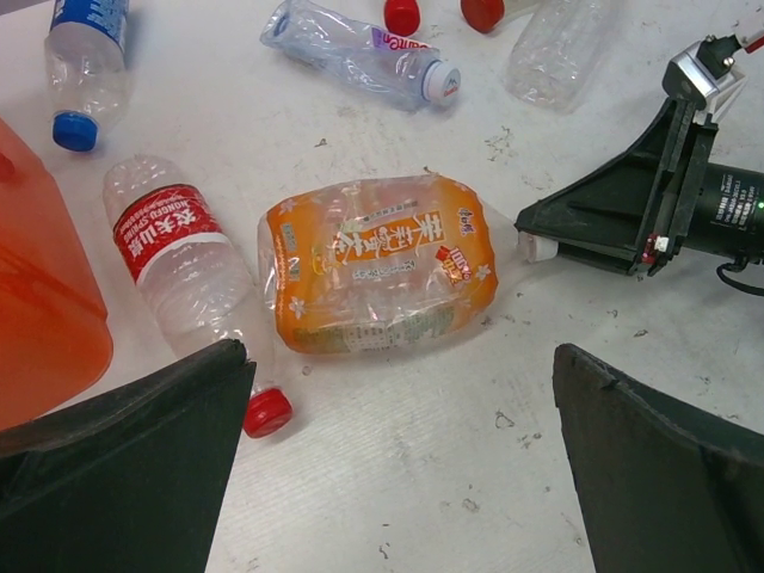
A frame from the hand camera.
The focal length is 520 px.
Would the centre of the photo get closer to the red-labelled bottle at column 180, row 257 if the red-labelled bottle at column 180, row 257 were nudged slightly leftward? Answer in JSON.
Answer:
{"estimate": "no"}
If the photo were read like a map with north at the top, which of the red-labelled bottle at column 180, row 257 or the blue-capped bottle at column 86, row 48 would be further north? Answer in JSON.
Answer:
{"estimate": "the blue-capped bottle"}
